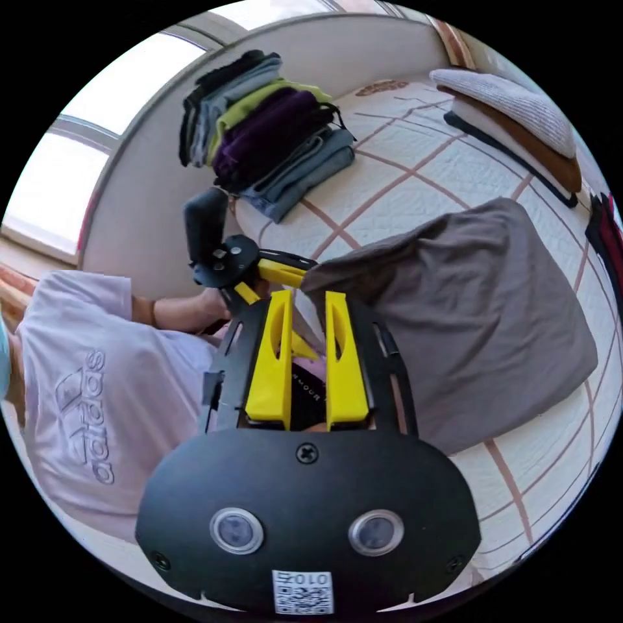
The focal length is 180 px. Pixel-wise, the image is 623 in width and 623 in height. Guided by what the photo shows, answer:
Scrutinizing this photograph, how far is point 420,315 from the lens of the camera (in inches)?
8.64

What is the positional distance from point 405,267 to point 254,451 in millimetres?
270

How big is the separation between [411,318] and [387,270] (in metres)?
0.075

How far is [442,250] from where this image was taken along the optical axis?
209mm

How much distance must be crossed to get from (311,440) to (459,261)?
0.288m

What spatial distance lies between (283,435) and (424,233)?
0.312 metres

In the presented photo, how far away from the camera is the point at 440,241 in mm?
218

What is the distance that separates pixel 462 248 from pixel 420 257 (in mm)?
68

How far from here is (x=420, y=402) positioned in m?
0.202

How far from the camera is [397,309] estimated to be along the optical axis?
9.26 inches

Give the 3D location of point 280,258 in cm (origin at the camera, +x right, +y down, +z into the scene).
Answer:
(-3.9, -7.5, 21.4)

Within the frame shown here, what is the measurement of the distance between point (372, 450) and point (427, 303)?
0.748 feet

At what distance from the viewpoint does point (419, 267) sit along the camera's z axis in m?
0.226

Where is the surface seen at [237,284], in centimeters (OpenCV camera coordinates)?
(-8.4, -4.0, 19.5)

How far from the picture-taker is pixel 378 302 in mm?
252

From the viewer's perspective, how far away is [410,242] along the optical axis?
0.756ft

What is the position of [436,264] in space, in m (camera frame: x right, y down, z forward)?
(0.175, -0.078, 0.214)

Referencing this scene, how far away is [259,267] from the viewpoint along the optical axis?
0.209 m
